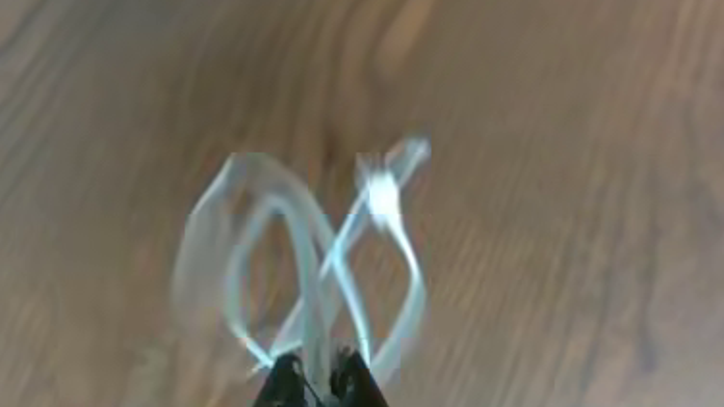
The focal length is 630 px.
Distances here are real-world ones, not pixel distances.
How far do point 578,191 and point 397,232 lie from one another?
0.307ft

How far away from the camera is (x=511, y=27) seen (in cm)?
34.8

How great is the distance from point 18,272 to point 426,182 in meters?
0.262

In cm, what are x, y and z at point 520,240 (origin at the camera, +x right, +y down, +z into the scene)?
(8.0, 1.8, 32.8)

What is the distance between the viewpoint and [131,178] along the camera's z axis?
376 millimetres

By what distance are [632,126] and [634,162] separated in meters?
0.019

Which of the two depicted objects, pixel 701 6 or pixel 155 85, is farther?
pixel 155 85

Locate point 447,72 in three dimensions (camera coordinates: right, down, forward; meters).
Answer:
(0.046, -0.073, 0.350)

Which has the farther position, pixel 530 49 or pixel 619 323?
pixel 530 49

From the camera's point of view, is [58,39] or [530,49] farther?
[58,39]

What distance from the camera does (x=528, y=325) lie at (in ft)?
1.050

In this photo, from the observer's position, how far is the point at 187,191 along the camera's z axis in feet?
1.206

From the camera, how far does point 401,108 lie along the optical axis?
1.153ft

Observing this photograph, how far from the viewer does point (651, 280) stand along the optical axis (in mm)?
313

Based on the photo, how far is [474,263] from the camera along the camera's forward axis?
330mm

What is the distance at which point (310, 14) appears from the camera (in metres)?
0.373

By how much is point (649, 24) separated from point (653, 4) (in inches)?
0.43

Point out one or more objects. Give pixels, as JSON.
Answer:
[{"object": "white cable", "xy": [309, 261]}]
